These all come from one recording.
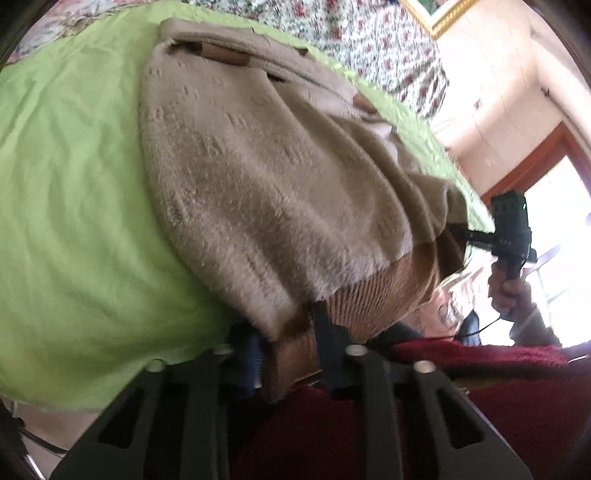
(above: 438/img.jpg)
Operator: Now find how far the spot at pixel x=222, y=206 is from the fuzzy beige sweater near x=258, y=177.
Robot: 2.7 centimeters
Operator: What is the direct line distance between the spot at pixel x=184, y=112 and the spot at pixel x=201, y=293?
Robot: 11.7 centimeters
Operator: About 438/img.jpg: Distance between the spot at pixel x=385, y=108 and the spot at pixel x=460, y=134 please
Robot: approx 141.9 centimeters
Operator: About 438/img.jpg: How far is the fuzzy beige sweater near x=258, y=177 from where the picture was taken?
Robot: About 11.6 centimeters from the camera.
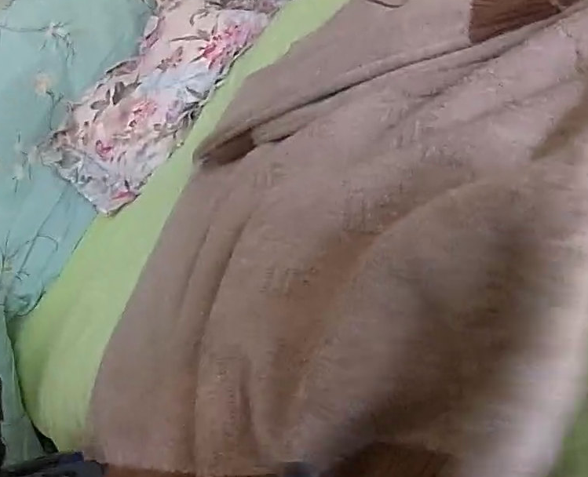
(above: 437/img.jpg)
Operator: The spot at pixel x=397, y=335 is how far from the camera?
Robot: About 12.0 centimeters from the camera.
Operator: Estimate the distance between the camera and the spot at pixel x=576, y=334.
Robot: Depth: 8.0 centimeters.
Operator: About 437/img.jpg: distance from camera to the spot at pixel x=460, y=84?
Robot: Roughly 24.1 centimeters from the viewpoint.
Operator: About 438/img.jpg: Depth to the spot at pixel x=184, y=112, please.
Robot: 12.0 centimeters.
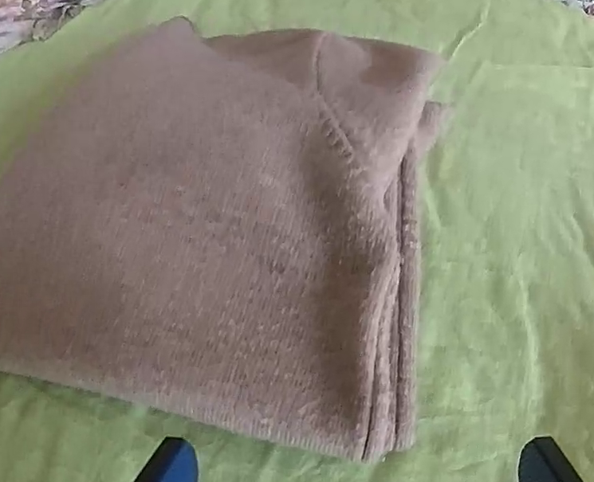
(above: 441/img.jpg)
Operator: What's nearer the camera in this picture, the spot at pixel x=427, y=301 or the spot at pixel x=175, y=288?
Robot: Looks like the spot at pixel x=175, y=288.
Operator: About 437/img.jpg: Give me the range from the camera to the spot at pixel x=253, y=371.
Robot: Maybe 18.8 centimeters.
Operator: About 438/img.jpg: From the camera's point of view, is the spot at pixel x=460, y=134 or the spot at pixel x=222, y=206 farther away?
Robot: That's the spot at pixel x=460, y=134.
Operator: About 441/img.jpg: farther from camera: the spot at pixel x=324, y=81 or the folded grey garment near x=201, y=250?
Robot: That would be the spot at pixel x=324, y=81.
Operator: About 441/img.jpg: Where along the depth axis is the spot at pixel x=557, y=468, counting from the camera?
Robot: About 8.3 centimeters from the camera.
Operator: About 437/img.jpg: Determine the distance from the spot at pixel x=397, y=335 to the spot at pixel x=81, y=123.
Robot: Estimated: 80.6 centimeters.
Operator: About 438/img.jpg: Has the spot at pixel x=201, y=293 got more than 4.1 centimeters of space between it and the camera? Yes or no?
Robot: Yes.
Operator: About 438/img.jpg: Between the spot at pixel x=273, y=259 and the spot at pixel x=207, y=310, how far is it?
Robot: Looks like 4.0 centimeters.
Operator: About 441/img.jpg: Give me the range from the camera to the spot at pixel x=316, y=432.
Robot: Close to 16.0 centimeters.
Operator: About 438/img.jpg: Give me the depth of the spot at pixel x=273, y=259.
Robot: Approximately 11.1 centimeters.
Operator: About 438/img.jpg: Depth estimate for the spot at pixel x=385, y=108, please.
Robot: Around 56.9 centimeters.
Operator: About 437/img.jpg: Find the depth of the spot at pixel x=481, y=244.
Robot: I'd say 10.0 centimeters.
